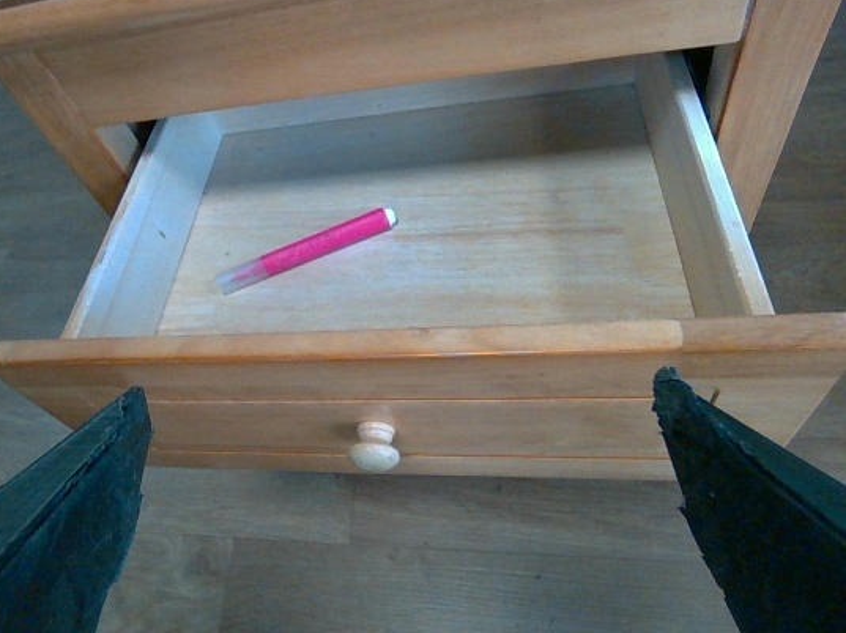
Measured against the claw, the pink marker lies left.
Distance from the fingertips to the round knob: 20.6 centimetres.
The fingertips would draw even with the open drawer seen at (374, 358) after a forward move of 12.8 centimetres.
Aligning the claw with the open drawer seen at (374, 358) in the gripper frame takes 0.4 centimetres to the right and 9.3 centimetres down.
